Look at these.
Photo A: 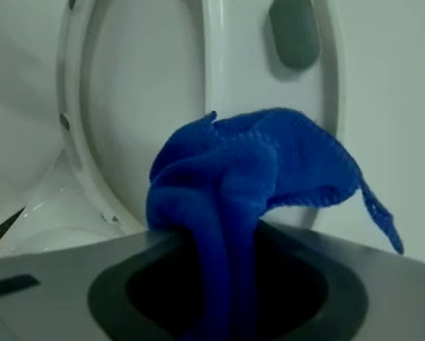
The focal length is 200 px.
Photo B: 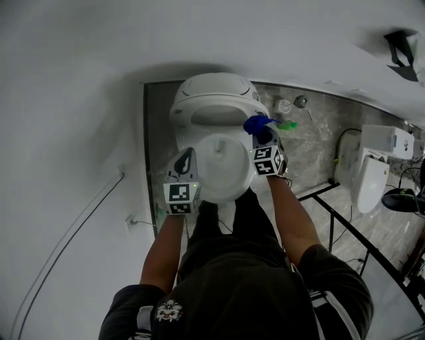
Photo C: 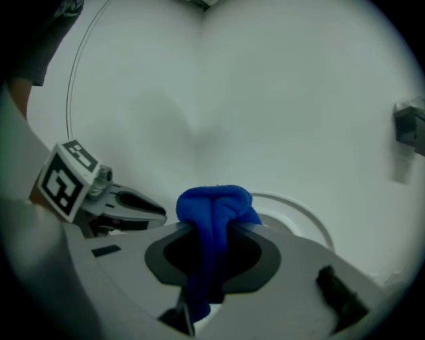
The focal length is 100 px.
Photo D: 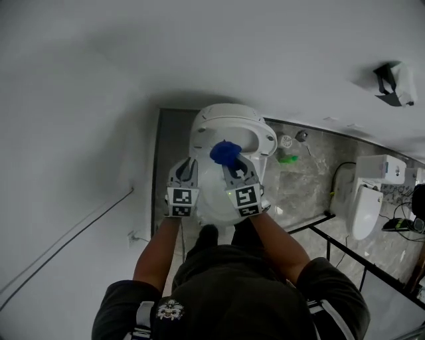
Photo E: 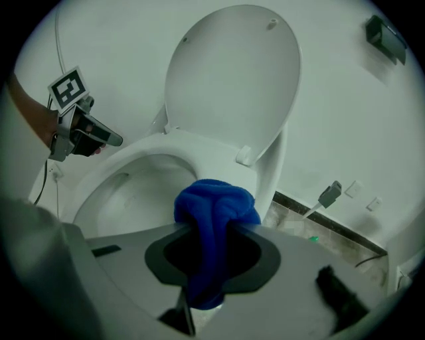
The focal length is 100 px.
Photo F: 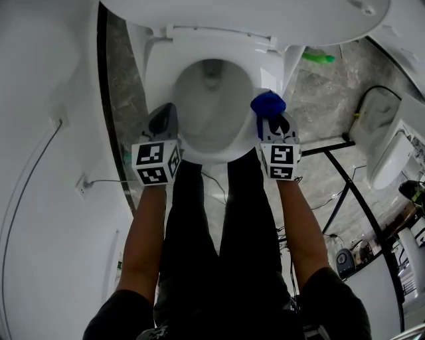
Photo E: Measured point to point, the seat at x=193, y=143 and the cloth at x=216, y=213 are 19 cm apart.
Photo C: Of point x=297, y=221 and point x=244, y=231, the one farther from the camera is point x=297, y=221.
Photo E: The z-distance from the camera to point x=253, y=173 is 16 cm.
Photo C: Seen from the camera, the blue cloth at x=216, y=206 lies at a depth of 10 cm.
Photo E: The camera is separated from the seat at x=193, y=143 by 24 cm.
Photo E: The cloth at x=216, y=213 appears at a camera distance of 9 cm.
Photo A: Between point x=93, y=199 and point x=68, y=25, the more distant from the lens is point x=93, y=199.
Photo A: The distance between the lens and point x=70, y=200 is 32 cm.
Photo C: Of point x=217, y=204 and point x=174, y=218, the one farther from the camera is point x=174, y=218.
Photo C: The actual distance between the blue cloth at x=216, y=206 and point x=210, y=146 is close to 53 cm.
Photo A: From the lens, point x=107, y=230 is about 30 cm away.
